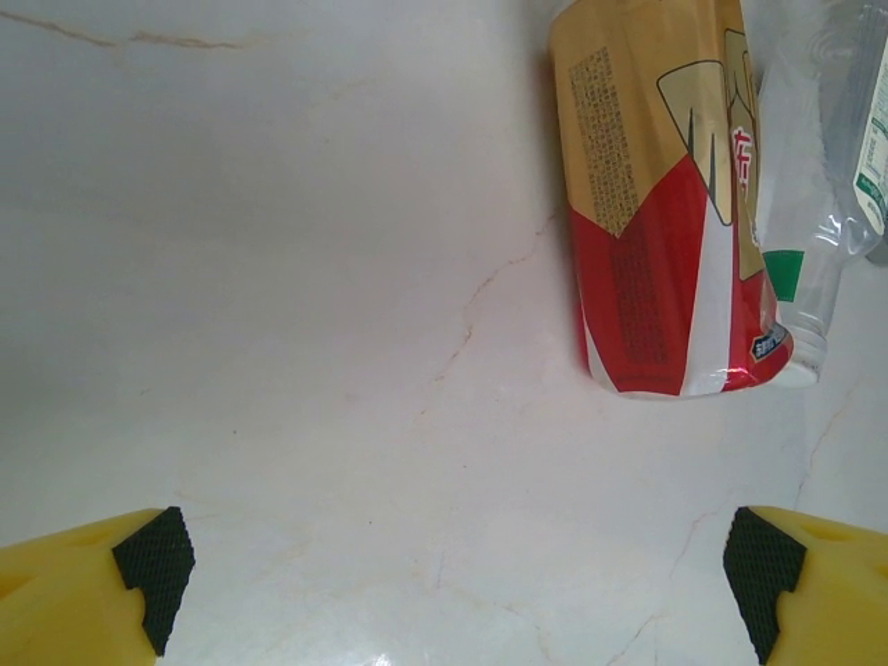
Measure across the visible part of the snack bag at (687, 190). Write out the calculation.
Physical span ≈ 6.3 cm
Opposite edges: (571, 208), (758, 180)
Span in pixels = √((758 − 571)² + (208 − 180)²) = 189 px
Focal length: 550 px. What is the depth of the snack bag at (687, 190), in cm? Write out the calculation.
Distance = focal length × physical span ÷ span in pixels = 550 × 6.3 ÷ 189 = 18.3 cm
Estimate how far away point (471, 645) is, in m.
0.18
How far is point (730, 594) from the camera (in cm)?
27.7
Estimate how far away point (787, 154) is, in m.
0.28
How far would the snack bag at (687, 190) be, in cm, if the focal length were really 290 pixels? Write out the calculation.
Distance = focal length × physical span ÷ span in pixels = 290 × 6.3 ÷ 189 = 9.7 cm
